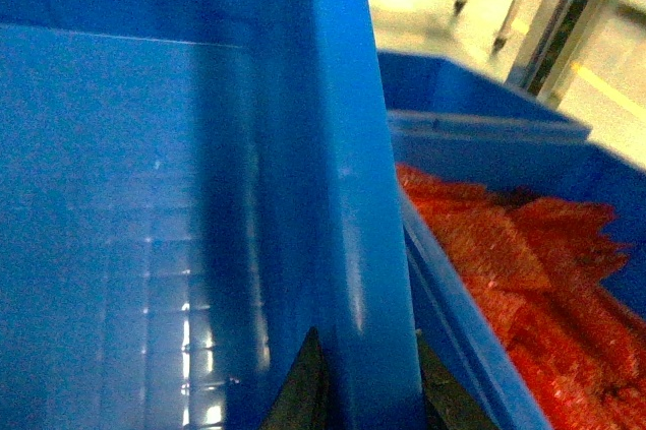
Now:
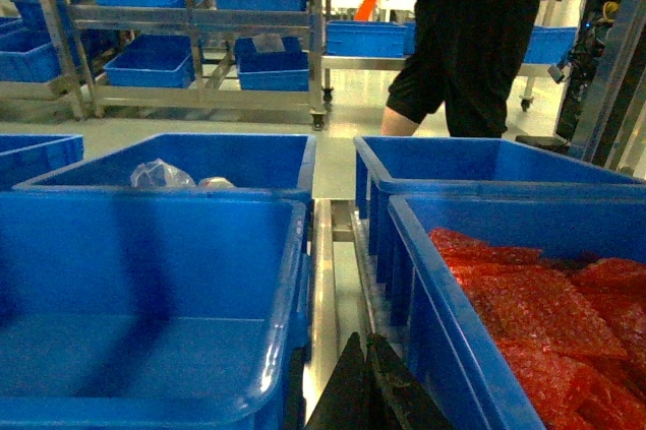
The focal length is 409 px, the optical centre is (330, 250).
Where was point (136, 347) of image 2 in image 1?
hidden
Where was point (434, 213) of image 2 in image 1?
[393, 148]
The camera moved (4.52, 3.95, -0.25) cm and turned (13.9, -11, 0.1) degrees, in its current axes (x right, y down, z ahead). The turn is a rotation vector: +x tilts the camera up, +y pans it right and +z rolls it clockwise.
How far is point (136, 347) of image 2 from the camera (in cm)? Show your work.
In image 1: hidden, so can't triangulate
Depth ≈ 47.5 cm
